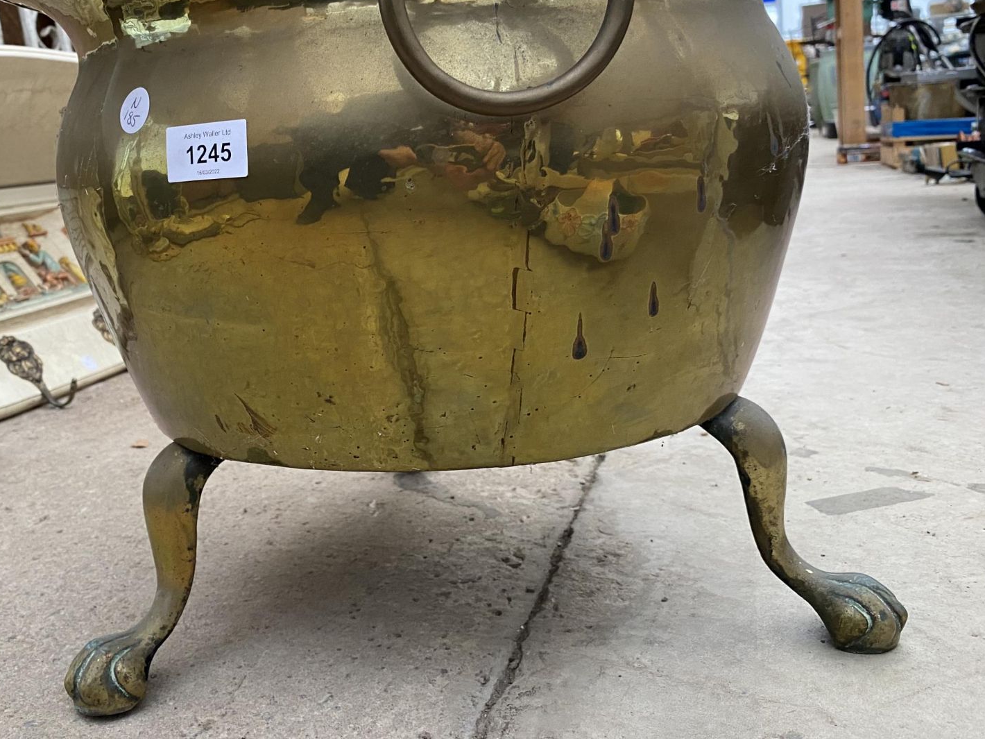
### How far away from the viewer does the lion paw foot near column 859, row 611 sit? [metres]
0.803 metres.

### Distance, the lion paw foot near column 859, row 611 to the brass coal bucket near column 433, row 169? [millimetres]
407 millimetres.

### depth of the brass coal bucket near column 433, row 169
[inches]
27.3 inches.

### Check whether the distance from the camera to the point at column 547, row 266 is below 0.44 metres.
No.

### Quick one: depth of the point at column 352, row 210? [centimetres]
70.3 centimetres.

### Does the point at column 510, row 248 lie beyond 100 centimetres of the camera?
No.

